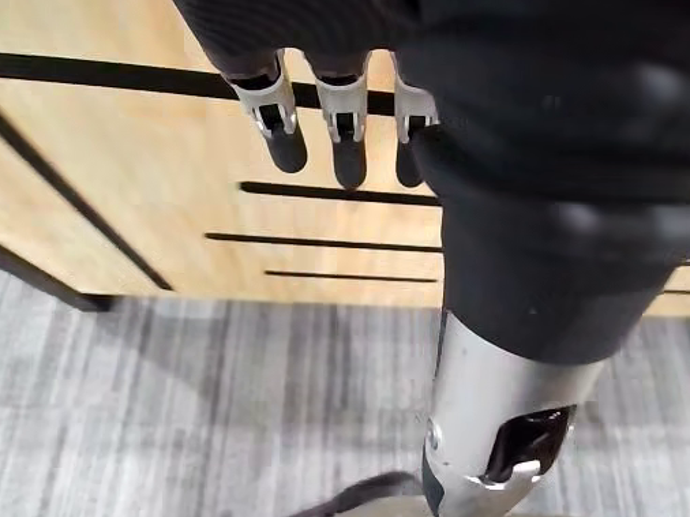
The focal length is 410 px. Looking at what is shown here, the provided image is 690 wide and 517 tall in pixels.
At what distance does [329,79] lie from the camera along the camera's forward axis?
14.6cm

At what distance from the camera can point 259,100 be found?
149 millimetres

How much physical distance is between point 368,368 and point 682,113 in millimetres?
615

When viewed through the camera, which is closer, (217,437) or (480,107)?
(480,107)

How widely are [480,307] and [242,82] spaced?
0.361ft

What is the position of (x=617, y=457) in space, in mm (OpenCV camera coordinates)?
(452, 331, 623)

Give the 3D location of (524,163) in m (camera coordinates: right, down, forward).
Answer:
(0.024, -0.013, 0.054)

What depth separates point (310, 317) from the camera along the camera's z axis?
0.66 metres

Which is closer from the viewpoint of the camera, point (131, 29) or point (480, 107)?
point (480, 107)

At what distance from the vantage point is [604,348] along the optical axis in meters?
0.07

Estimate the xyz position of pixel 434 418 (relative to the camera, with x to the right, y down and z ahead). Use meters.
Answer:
(0.022, 0.039, 0.096)

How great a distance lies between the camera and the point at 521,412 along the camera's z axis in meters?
0.08

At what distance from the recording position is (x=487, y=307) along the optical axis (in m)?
0.07

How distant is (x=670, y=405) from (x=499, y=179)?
86.2 cm

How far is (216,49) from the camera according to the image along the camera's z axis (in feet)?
0.33

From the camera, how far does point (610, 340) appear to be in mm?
66

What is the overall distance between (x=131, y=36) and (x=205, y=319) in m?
0.51

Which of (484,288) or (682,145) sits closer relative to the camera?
(682,145)

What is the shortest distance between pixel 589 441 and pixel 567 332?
28.96 inches

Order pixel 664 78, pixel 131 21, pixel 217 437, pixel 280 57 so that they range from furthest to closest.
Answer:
pixel 217 437
pixel 131 21
pixel 280 57
pixel 664 78

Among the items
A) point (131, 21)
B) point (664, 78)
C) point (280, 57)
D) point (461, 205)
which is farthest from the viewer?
point (131, 21)

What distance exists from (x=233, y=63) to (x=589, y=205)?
95 mm

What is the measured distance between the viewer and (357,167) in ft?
0.64
